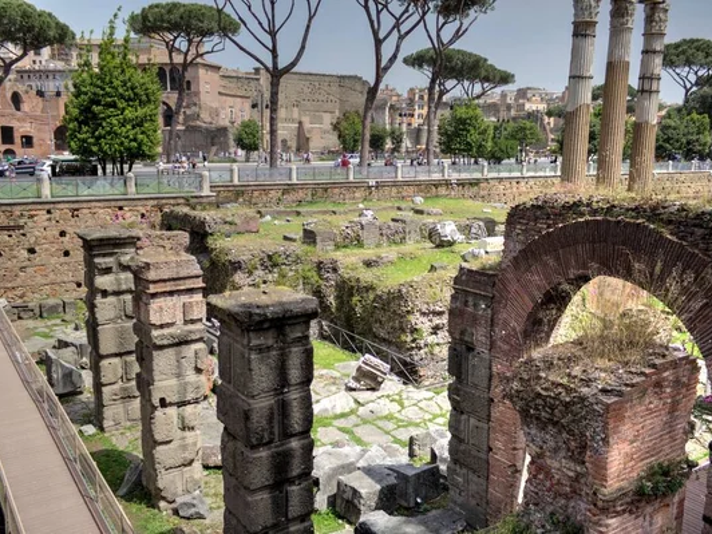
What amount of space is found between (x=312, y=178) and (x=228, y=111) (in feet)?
123

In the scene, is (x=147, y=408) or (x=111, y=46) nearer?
(x=147, y=408)

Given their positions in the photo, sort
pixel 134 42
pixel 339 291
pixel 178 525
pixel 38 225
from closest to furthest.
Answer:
pixel 178 525, pixel 339 291, pixel 38 225, pixel 134 42

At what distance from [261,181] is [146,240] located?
8.64 m

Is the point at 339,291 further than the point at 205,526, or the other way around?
the point at 339,291

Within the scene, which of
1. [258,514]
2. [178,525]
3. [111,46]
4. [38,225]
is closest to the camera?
[258,514]

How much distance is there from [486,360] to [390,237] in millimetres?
10941

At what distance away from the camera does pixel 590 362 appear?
4429mm

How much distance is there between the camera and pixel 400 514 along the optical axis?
7.43 meters

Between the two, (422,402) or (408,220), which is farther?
(408,220)

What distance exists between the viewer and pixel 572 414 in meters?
4.16

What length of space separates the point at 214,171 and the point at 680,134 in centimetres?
3057

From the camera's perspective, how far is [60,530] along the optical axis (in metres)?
5.79

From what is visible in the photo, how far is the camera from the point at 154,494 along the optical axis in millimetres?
7560

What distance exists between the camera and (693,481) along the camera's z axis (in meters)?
7.25

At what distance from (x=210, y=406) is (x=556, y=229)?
6.11m

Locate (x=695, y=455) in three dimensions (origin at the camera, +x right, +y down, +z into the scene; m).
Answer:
(4.36, 2.42, 8.60)

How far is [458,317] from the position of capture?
744 cm

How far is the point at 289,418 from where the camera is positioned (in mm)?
5188

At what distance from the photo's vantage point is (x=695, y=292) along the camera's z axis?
5367 mm

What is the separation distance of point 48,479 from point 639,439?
5387 mm

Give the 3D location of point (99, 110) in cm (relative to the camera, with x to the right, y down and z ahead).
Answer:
(-766, -468, 2031)

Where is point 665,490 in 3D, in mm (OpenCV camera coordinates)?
(1992, 1437, 4309)
